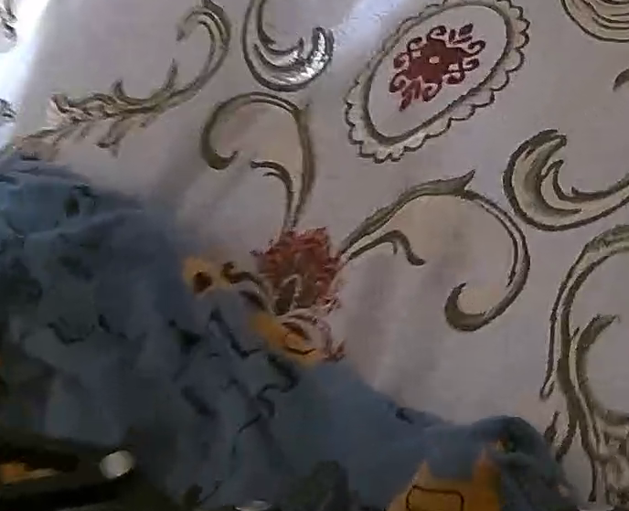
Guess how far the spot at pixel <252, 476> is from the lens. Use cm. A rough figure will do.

20 centimeters.

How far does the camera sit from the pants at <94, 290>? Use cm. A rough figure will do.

24 centimeters.

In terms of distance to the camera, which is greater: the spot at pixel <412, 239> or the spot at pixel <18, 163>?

The spot at pixel <18, 163>.

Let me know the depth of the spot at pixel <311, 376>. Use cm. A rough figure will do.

21 centimeters.

